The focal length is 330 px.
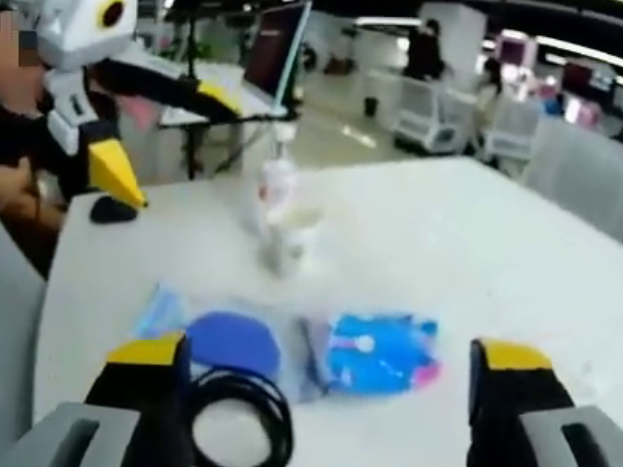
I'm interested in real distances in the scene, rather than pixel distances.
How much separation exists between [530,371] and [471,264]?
1.561 ft

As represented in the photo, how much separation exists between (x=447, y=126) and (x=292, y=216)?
98.12 inches

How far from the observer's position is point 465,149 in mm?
2698

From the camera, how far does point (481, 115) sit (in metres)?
2.528

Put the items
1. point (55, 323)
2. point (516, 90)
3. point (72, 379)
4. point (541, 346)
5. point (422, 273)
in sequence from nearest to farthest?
point (72, 379) < point (55, 323) < point (541, 346) < point (422, 273) < point (516, 90)

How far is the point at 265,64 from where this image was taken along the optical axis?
0.719 metres

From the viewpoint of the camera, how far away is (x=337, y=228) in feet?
1.854

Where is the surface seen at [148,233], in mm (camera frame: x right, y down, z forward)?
(-265, 6, 487)

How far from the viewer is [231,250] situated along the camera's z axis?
1.573 feet

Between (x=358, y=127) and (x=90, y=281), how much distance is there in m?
4.115

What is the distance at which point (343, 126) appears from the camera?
4.079m

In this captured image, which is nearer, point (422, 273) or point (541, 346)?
point (541, 346)

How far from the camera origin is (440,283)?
0.459 m

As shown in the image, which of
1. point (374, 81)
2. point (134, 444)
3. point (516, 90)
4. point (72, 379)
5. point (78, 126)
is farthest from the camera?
point (374, 81)

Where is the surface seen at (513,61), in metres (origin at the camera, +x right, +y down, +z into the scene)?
(2.030, -1.671, 2.496)

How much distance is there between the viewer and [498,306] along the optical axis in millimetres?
416

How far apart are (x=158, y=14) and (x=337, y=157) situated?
10.381ft

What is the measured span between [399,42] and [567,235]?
4.692 metres

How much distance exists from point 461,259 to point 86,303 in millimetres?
563

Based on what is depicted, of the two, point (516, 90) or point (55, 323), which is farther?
point (516, 90)

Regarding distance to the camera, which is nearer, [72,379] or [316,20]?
[72,379]

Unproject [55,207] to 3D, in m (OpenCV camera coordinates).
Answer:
(-0.681, -0.046, 0.675)

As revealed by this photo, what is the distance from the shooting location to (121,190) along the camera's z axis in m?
0.175
